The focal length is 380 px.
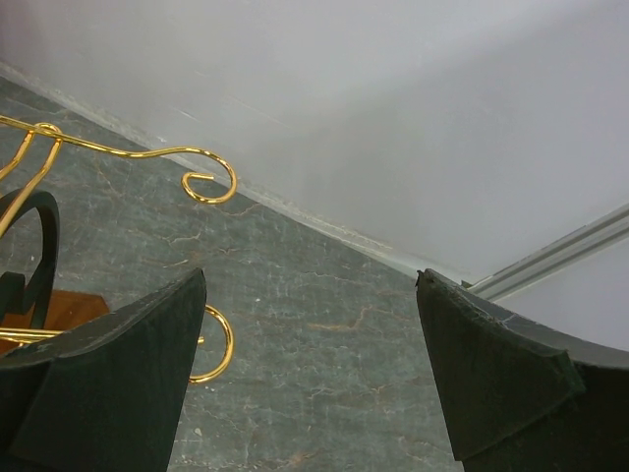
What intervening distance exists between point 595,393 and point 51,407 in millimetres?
84

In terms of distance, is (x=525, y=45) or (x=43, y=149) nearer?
(x=525, y=45)

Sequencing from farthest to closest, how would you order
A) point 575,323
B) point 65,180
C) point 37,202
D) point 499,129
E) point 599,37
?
point 575,323 → point 65,180 → point 499,129 → point 599,37 → point 37,202

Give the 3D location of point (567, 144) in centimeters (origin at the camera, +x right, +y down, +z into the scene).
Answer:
(31.0, -11.4, 46.4)

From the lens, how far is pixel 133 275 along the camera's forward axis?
0.47 m

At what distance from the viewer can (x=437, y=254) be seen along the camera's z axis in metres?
0.68

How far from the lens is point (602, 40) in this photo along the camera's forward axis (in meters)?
0.37

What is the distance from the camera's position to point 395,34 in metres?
0.40

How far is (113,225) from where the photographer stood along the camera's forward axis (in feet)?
1.61

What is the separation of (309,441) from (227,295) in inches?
8.21

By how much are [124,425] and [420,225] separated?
1.909ft

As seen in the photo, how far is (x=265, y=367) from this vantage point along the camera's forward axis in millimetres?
488

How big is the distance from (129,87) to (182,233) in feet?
0.68

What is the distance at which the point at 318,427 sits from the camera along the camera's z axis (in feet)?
1.57

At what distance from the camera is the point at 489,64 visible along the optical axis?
40.3cm

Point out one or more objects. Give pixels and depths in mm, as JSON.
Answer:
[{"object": "back wall", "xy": [393, 98], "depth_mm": 451}]

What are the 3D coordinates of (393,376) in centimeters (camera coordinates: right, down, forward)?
(11.8, 20.6, 56.8)

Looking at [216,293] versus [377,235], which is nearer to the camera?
[216,293]
